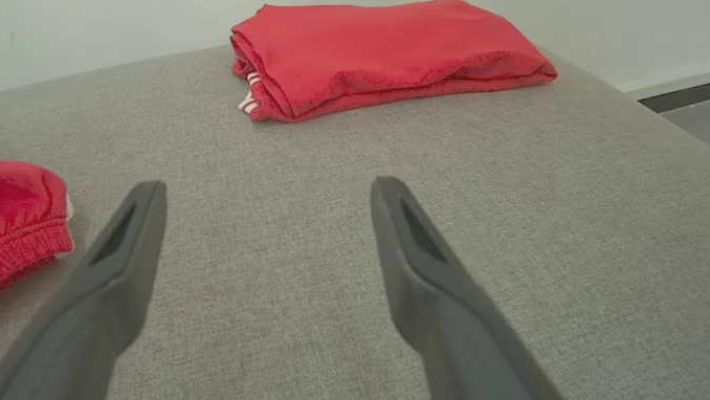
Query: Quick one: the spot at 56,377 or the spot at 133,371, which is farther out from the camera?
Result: The spot at 133,371
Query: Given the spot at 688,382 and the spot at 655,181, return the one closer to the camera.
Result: The spot at 688,382
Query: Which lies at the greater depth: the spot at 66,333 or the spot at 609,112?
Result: The spot at 609,112
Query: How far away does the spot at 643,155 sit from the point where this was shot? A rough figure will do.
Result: 31 centimeters
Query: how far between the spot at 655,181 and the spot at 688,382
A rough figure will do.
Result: 12 centimeters
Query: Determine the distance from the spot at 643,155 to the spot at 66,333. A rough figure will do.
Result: 32 centimeters
